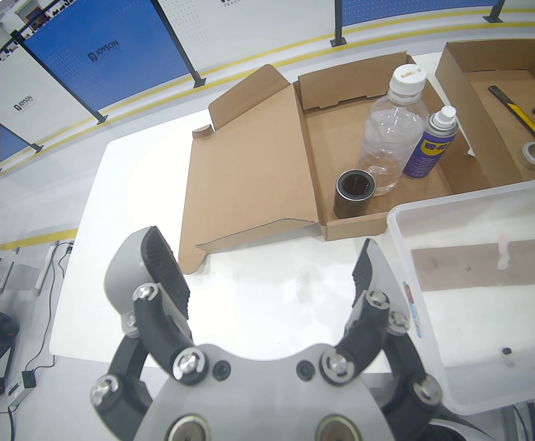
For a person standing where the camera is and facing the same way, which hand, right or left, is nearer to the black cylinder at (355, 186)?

right

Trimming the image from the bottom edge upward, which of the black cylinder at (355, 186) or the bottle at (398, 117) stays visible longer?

the bottle

